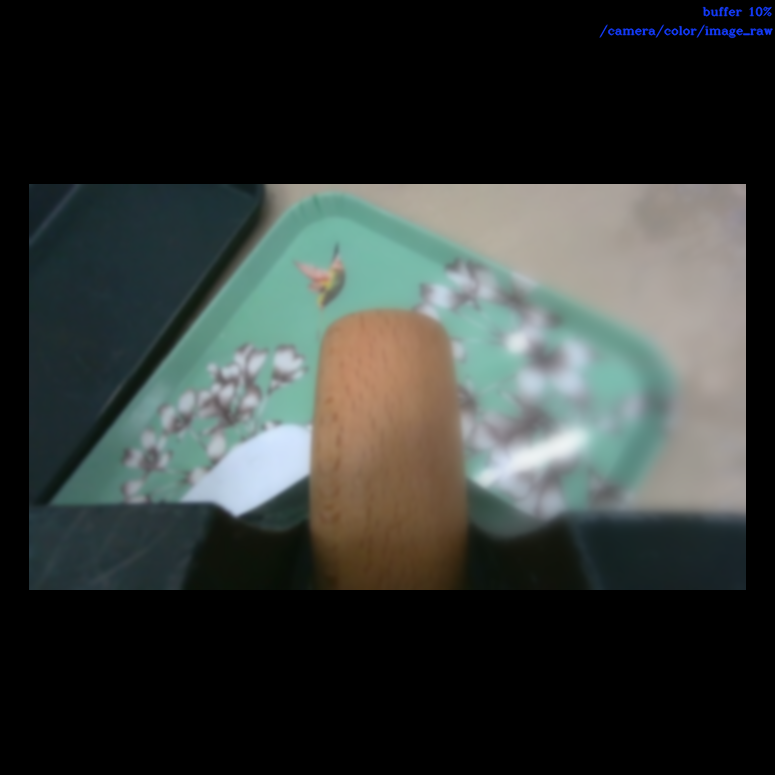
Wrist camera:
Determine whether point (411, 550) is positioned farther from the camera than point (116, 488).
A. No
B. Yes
A

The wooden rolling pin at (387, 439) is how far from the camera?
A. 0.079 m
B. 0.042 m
A

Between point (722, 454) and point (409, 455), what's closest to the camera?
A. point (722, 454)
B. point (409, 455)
B

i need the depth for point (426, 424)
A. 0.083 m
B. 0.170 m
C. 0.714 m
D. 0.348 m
A

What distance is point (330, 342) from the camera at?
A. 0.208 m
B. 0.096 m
B

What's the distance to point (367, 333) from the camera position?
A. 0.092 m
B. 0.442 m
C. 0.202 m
A

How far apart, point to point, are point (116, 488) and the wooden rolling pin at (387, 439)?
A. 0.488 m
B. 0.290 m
B

